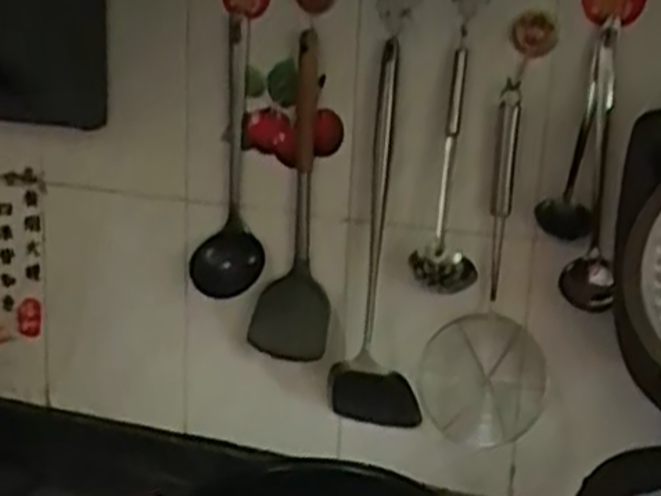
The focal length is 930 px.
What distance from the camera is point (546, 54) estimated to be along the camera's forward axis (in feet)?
3.041

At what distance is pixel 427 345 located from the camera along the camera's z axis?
1.002 m

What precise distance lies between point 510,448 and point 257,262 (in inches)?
13.52

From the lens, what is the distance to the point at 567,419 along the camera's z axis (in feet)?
3.247

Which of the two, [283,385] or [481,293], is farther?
[283,385]

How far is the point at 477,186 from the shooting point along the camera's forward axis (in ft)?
3.150

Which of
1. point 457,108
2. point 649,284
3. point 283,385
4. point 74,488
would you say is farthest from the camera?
point 74,488

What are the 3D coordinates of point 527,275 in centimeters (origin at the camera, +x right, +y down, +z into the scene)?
(20.5, 2.8, 96.9)

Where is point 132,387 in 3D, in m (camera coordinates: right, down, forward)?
(-0.257, 0.181, 1.207)

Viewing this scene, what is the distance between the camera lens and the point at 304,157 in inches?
41.03

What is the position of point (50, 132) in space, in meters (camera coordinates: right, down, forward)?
(-0.348, -0.144, 1.159)

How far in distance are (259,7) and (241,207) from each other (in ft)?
0.800

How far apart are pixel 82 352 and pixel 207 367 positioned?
0.626ft

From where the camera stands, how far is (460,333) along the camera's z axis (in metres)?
1.001

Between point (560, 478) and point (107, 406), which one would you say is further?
point (107, 406)

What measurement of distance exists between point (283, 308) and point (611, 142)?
1.355 ft

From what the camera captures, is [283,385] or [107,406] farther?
[107,406]

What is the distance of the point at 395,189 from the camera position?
1001 mm

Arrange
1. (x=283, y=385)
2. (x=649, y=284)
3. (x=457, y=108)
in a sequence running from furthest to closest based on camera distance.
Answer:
(x=283, y=385), (x=457, y=108), (x=649, y=284)

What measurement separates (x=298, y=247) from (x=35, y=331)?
41.4 centimetres

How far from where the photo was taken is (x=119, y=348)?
123.0cm

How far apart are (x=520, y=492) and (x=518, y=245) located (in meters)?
0.284

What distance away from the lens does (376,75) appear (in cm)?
103.1
